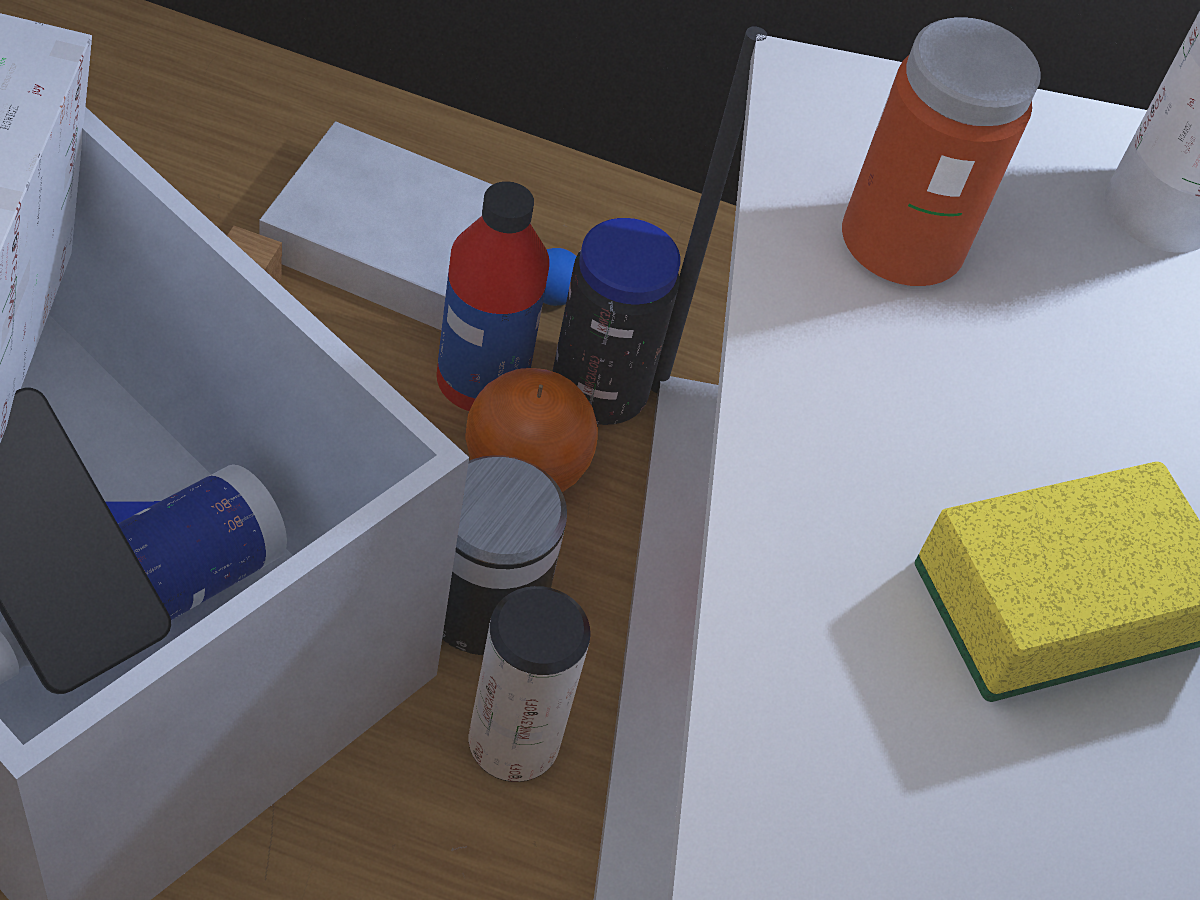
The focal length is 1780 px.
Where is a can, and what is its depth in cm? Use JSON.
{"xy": [527, 682], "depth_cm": 91.9}
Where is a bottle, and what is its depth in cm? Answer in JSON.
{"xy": [492, 296], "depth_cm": 107.5}
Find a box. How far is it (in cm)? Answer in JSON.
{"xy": [375, 221], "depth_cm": 120.6}
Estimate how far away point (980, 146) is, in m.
0.78
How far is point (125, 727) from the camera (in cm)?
78.7
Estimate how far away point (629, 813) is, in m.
1.00
